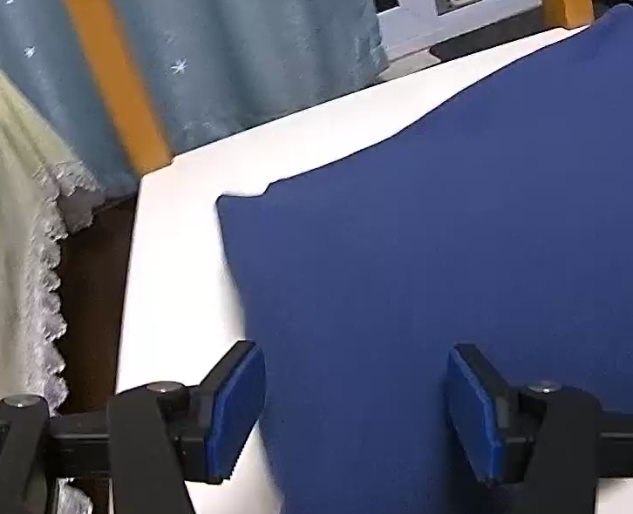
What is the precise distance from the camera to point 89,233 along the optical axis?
1.10m

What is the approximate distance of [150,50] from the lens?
3.328 ft

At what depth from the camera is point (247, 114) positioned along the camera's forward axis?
1.13 m

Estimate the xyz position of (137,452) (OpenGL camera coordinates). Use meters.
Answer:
(-0.025, -0.027, -0.083)

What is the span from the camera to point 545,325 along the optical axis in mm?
164

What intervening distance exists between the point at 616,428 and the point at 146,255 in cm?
29.9

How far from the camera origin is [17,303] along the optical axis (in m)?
0.64

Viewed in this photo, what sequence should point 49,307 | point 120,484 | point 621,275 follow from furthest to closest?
point 49,307, point 621,275, point 120,484

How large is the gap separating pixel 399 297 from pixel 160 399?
92mm

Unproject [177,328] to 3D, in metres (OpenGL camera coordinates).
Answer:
(-0.065, -0.034, -0.294)

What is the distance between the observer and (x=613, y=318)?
16.0 centimetres

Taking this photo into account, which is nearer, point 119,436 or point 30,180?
point 119,436

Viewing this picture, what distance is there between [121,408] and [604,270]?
0.14m

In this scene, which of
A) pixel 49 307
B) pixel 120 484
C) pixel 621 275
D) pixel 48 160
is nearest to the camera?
pixel 120 484

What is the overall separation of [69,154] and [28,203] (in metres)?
0.15

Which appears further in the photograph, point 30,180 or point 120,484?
point 30,180

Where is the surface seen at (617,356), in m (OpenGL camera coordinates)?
(0.077, -0.027, -0.152)

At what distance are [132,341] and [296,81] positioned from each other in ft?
2.84

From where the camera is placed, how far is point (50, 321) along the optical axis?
680 millimetres

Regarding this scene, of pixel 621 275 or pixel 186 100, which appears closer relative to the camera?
pixel 621 275

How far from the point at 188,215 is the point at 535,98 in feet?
0.68

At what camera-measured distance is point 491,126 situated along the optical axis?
0.26m

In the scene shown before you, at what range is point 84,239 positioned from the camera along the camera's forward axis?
3.581ft
